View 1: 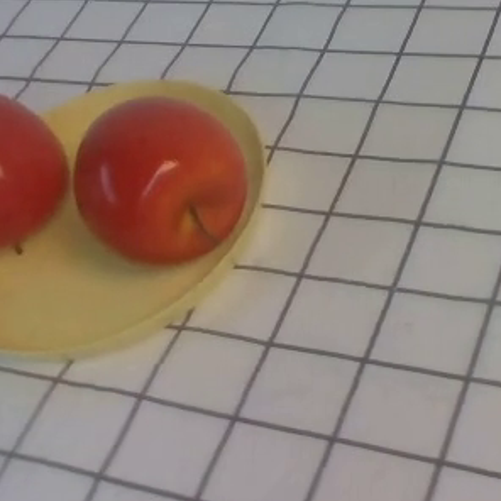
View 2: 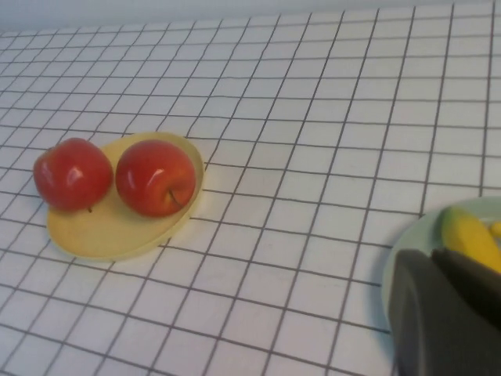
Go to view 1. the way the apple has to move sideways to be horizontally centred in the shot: right.
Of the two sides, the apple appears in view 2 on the left.
